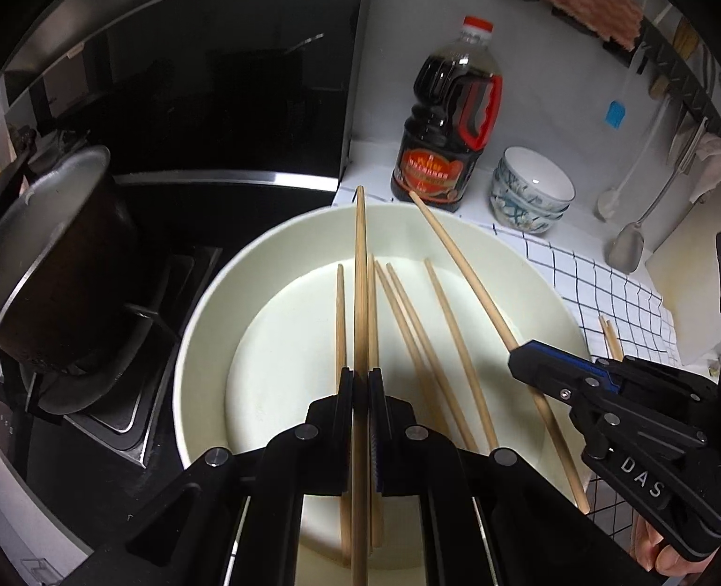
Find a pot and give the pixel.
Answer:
(51, 272)

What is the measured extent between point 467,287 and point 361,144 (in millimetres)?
270

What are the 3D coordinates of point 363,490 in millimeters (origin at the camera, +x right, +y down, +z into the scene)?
(1, 82, 100)

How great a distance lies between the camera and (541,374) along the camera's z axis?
0.11 metres

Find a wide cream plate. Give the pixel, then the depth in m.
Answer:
[211, 319], 0.166 m

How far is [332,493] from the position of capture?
0.200ft

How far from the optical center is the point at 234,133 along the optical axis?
0.31 meters

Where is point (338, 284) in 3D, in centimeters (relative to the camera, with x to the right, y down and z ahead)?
(-1.8, -0.7, 24.4)

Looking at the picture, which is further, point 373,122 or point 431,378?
point 373,122

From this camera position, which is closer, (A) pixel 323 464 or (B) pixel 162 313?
(A) pixel 323 464

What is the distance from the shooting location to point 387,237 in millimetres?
254

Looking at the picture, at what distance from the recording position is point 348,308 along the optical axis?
0.23 meters

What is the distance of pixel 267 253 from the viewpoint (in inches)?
7.91

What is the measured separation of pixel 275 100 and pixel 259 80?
0.112 feet

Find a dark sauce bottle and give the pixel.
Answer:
[447, 132]

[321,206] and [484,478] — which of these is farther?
[321,206]

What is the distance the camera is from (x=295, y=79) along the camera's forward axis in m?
0.25

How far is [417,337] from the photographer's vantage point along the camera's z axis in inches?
8.96

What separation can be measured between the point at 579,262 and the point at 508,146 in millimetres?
205

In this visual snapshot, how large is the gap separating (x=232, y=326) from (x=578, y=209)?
57.0 centimetres
